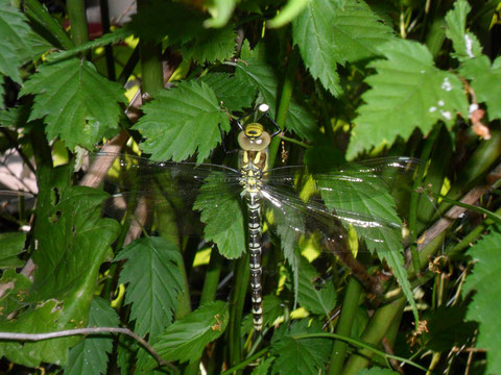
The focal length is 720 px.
Q: Planning a pinch grasp on the dragonfly: how wide is it?
[A] 6.9 in
[B] 1.1 in
[C] 2.0 in
[D] 3.8 in
A: D
Q: Is the dragonfly or is the serrated leaf located at [375, 235] the farther one from the camera?
[A] the serrated leaf
[B] the dragonfly
A: B
